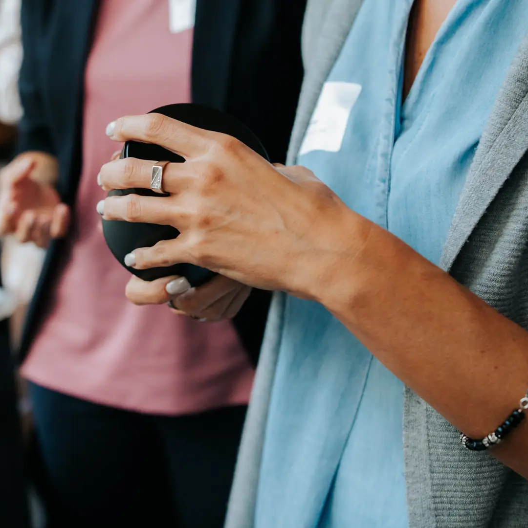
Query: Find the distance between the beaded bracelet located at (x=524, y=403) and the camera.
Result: That's 537 millimetres.
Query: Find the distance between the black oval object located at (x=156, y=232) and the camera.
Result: That's 615 millimetres.
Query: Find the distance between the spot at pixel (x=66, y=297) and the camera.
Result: That's 982 millimetres.
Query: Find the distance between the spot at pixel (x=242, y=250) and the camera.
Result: That's 561 millimetres.
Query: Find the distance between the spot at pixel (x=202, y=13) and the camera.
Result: That's 817 millimetres.
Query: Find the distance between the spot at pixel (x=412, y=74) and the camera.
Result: That's 661 millimetres.
